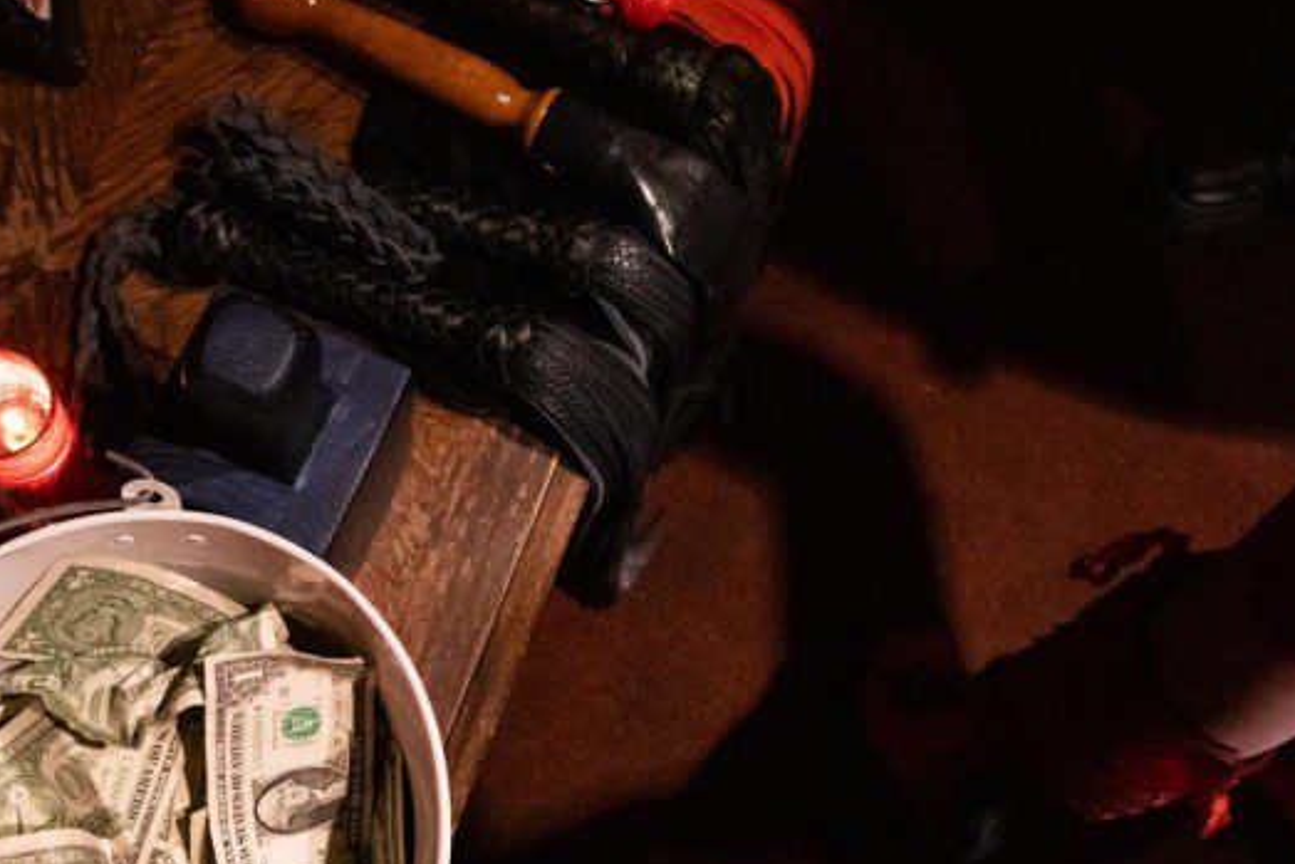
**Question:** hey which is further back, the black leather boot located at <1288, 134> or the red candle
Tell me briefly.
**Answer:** Farther: the black leather boot

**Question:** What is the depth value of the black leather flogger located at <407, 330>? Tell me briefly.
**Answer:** 66.9 cm or so.

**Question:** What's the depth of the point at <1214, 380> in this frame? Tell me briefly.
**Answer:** The camera is 113.3 cm from the point at <1214, 380>.

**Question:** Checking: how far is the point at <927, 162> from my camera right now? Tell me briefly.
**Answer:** It's roughly 116.2 cm from the lens.

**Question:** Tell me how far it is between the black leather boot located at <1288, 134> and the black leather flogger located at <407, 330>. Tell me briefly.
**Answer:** About 73.1 cm.

